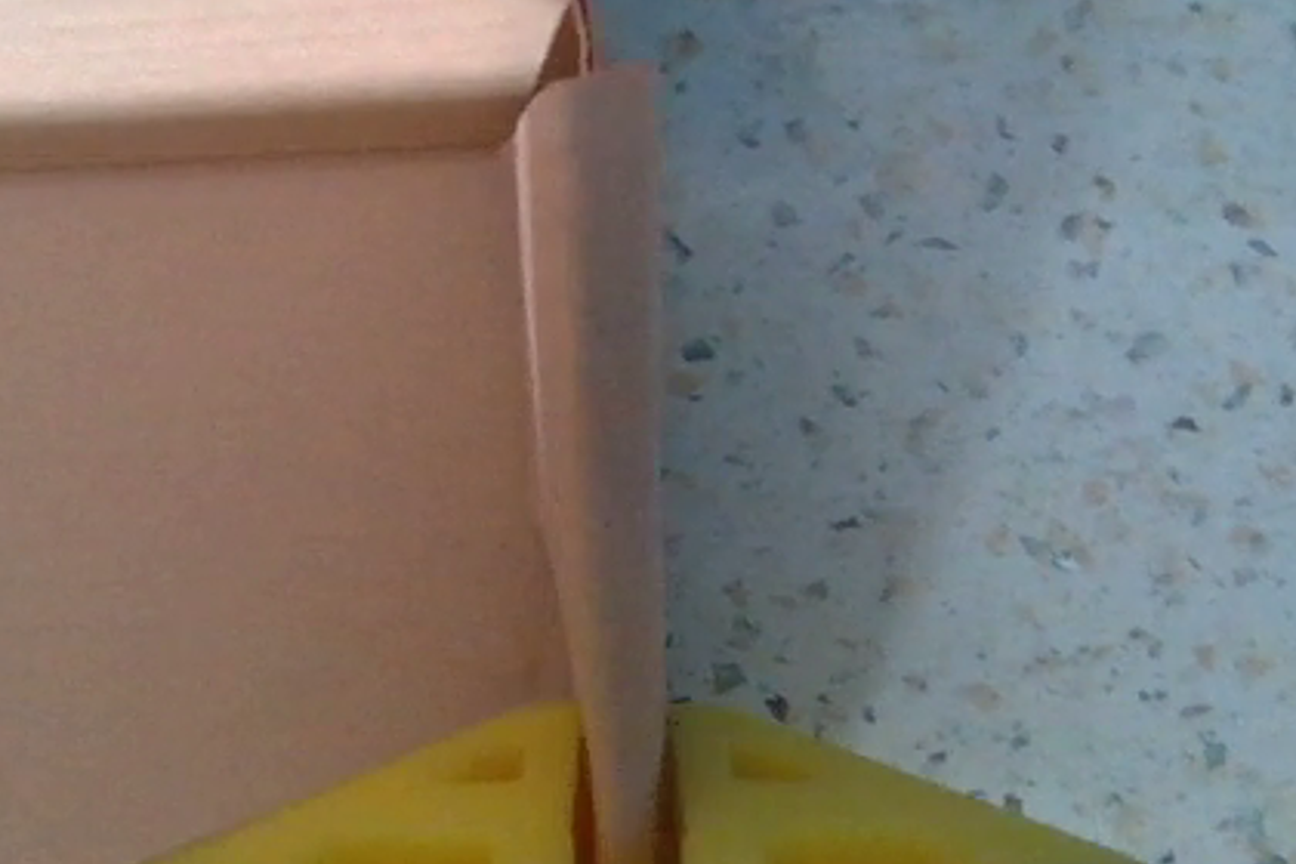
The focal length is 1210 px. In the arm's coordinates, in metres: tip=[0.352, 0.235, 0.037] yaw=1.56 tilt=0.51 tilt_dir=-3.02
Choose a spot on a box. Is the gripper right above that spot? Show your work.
Box: at (81, 461)
Where the gripper would land: (627, 766)
Error right in the image ≈ -0.053 m
Error up in the image ≈ 0.022 m
Image right, in the arm's axes = (cos(yaw), sin(yaw)) = (cos(1.56), sin(1.56)) = (0.011, 1.000)
Image up, in the arm's axes = (-sin(yaw), cos(yaw)) = (-1.000, 0.011)
Move = error right × image right + error up × image up = -0.053 × (0.011, 1.000) + 0.022 × (-1.000, 0.011) = (-0.023, -0.053) m
Goal = tip + move = (0.352, 0.235) + (-0.023, -0.053) = (0.329, 0.182) m
Distance to move = √((-0.023)² + (-0.053)²) = 0.058 m
Lined up (within 0.02 m)? 0.058 ≥ 0.02, so no
